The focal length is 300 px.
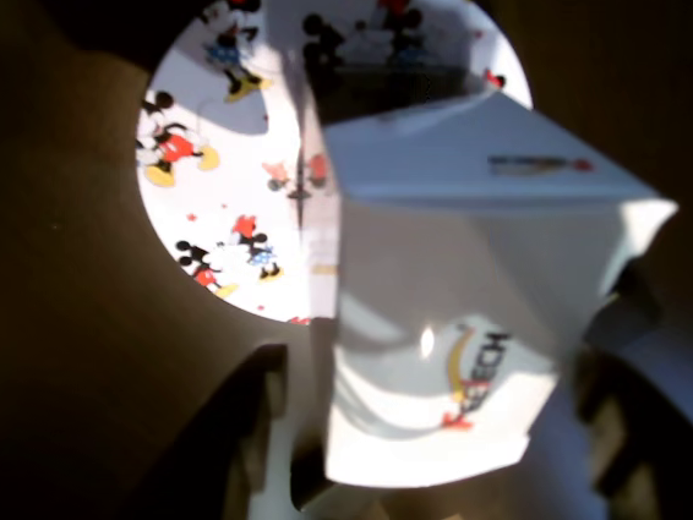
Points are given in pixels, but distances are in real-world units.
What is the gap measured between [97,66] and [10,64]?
34mm

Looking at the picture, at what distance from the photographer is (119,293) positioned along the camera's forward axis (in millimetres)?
132

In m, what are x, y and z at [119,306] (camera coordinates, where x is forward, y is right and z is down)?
(0.135, -0.108, 0.022)

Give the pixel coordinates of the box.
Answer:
(453,304)

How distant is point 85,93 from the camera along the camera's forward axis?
10.2cm

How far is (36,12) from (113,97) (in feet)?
0.114

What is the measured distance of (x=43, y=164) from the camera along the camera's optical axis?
0.363 ft

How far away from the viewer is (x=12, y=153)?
109 mm

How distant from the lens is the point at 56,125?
0.347 feet

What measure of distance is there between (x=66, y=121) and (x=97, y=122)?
12 mm

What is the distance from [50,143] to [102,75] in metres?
0.036

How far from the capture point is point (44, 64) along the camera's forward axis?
0.098 metres

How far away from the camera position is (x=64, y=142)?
108 mm

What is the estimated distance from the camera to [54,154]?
4.31 inches

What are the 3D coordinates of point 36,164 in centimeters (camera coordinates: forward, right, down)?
(11.1, -12.5, -3.8)
